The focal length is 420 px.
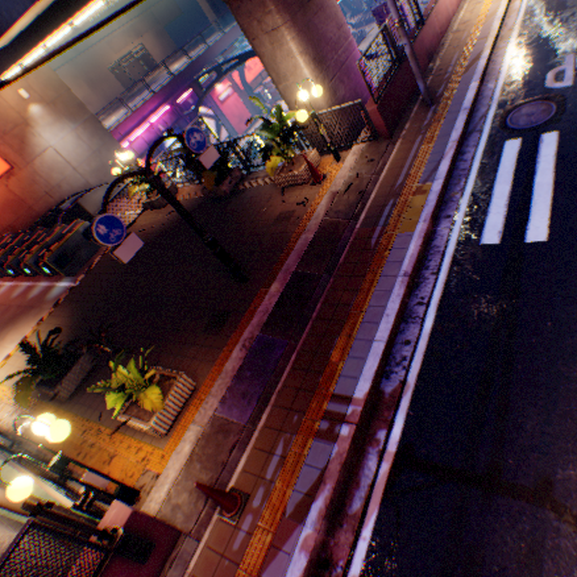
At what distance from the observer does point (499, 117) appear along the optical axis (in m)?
9.28

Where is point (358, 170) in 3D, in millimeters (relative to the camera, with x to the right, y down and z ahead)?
(1832, -3039, 10397)

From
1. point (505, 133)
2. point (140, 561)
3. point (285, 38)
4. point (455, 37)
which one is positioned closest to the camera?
point (140, 561)

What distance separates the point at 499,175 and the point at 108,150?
2271 cm

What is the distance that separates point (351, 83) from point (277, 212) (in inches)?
193

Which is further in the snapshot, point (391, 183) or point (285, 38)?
point (285, 38)

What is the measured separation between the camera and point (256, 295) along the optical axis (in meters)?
9.25

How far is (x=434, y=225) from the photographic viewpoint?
320 inches

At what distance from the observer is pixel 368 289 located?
7747 mm

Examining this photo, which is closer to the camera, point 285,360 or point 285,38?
point 285,360

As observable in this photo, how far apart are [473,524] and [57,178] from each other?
24.3 m

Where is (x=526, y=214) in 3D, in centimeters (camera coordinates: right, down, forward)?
(429, -135, 704)

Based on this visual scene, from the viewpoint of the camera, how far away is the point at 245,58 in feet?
82.4

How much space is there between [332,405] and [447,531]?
2.27 metres

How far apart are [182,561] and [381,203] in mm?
7264

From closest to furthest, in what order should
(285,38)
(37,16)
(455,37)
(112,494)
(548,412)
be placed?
(548,412) → (112,494) → (285,38) → (455,37) → (37,16)

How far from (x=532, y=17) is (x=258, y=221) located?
10679mm

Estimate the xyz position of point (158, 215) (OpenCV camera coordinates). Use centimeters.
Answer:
(-464, -276, 1591)

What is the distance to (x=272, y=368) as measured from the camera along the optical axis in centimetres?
772

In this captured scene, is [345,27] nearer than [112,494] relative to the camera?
No

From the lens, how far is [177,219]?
1469cm

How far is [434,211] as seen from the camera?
820 centimetres

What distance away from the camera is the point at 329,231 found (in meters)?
9.38
